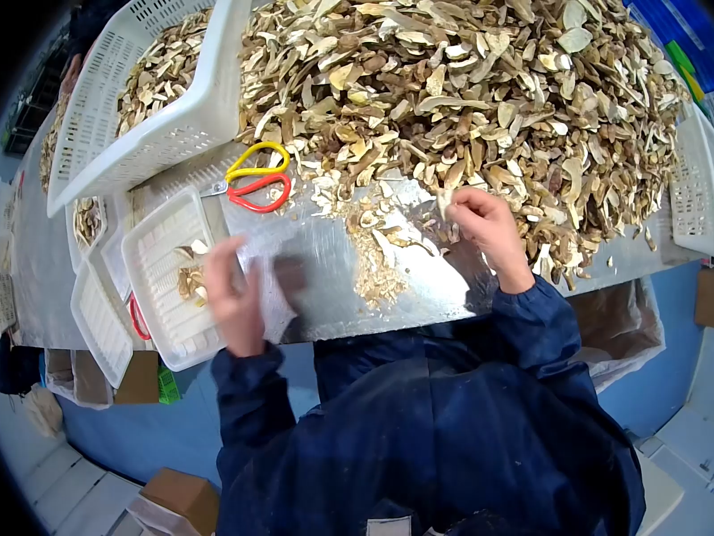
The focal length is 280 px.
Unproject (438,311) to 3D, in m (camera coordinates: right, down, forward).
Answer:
(0.119, 0.063, 0.388)

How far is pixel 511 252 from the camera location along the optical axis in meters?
0.277

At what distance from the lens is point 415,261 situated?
0.381 meters

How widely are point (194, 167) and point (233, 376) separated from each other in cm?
34.8

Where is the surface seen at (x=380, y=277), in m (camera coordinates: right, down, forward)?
(0.032, 0.013, 0.382)

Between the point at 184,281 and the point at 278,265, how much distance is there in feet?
0.550

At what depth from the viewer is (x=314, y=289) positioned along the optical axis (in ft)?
1.304

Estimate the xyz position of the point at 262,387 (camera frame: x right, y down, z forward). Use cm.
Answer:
(-11.3, 13.6, 28.4)

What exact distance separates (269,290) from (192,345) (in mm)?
195

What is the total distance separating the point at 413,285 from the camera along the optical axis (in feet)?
1.267

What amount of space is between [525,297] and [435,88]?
266 mm

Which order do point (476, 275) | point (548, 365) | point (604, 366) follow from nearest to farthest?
point (548, 365)
point (476, 275)
point (604, 366)

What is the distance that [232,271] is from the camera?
0.280 m

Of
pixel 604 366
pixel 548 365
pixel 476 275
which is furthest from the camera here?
pixel 604 366

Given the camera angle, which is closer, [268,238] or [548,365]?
[548,365]

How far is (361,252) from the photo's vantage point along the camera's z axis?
38.3 cm

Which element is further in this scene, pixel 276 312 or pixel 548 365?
pixel 276 312

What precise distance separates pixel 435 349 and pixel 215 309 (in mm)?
326

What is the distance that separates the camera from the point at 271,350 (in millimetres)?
312

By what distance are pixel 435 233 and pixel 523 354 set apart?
20.9 centimetres

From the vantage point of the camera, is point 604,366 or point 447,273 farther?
point 604,366

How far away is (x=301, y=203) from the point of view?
15.23 inches

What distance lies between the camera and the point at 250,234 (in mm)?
395
